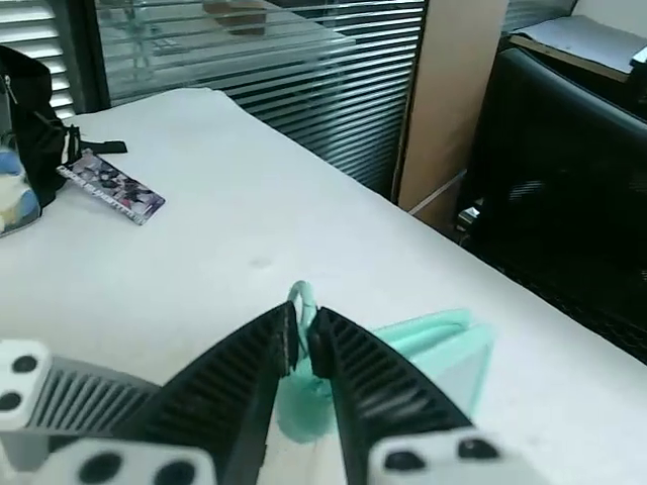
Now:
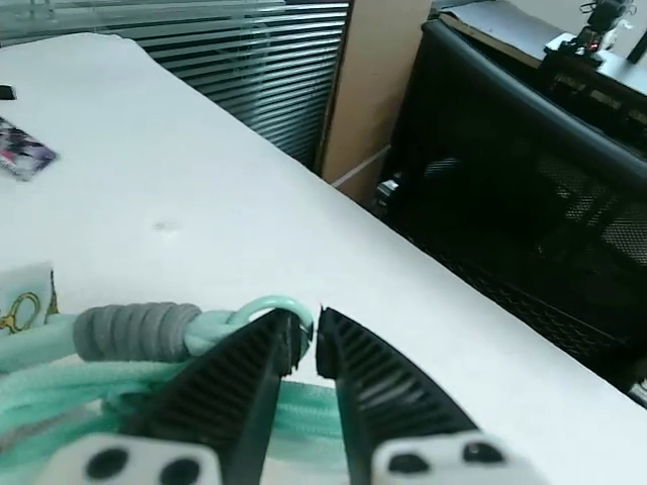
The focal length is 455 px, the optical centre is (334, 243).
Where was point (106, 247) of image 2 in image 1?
[210, 281]
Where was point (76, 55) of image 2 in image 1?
[175, 109]
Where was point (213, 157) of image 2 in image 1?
[298, 194]
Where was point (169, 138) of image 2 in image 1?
[258, 179]
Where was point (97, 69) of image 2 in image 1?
[193, 121]
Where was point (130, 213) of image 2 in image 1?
[228, 250]
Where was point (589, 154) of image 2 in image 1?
out of view
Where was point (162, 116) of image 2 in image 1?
[250, 159]
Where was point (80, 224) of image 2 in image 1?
[187, 261]
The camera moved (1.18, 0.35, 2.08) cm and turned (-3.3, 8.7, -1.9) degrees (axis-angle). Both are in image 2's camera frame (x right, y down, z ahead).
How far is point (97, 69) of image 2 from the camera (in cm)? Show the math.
Match in image 1: (193, 121)
Lens distortion: small
With the camera's turn undone = (193, 121) rotated by (3.3, -8.7, 1.9) degrees = (114, 78)
Parallax in x = 114 − 97 = 17 px
Pixels from centre = 114 − 334 = -220 px
Depth = (focal length × move right − pixels from centre × move ahead) / parallax = (455 × 1.18 − (-220) × 2.08) / 17 = (536.9 − (-457.6)) / 17 = 994.5 / 17 = 58.5 cm
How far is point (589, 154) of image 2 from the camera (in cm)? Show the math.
Match in image 1: out of view, so can't triangulate
Estimated depth ≈ 49.5 cm
